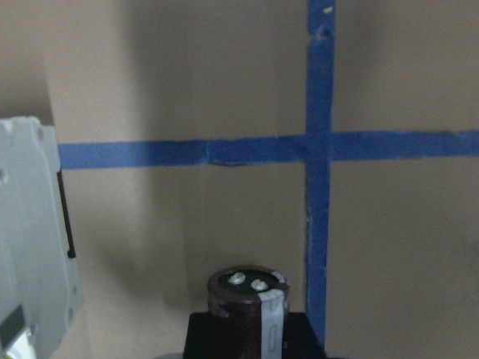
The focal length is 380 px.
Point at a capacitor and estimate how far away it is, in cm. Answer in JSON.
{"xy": [248, 296], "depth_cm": 13.4}
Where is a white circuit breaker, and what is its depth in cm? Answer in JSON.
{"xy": [17, 293], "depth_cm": 11.3}
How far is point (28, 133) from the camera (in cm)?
12.5
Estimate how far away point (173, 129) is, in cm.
14.7
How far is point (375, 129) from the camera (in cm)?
14.7
